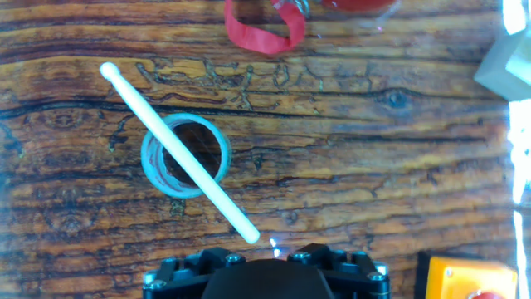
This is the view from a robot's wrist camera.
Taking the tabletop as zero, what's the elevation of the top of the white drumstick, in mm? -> 76 mm.
